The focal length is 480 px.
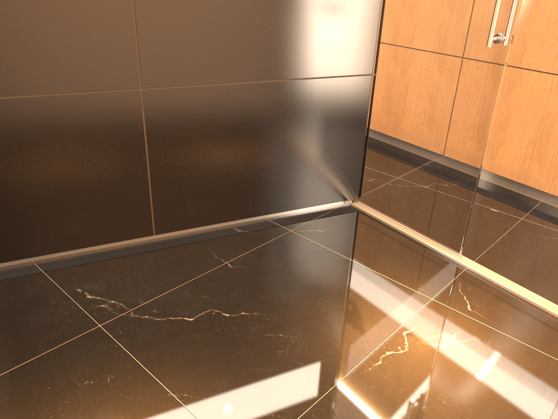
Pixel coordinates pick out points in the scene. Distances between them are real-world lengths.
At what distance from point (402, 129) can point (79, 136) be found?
1.88m

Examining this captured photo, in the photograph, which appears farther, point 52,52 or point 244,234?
point 244,234

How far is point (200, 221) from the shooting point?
302cm

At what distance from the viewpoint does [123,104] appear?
2.52 m

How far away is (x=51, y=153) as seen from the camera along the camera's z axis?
2.47 meters

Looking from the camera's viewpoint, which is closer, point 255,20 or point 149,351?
point 149,351

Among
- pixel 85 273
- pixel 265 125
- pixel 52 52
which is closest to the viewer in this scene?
pixel 52 52

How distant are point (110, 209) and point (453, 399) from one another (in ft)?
6.51

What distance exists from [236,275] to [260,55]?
124 centimetres

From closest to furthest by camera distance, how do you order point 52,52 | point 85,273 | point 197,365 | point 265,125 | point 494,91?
point 197,365, point 52,52, point 494,91, point 85,273, point 265,125

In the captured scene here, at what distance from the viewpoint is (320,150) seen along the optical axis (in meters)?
3.18

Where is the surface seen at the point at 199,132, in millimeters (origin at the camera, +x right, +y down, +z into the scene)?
(-454, -438, 2767)

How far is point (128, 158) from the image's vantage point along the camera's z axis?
8.70ft

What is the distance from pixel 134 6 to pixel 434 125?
5.72ft

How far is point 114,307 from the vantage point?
238cm

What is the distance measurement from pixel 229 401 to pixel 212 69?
1702 millimetres

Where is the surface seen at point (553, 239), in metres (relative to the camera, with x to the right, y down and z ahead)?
(1.80, 0.19, 3.17)

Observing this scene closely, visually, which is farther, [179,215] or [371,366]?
[179,215]

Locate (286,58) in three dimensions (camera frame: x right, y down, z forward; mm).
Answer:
(46, -875, 2805)

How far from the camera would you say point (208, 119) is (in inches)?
109

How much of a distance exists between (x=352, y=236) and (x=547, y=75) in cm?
182

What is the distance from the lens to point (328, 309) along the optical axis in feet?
7.97

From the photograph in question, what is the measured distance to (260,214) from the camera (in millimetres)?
3191
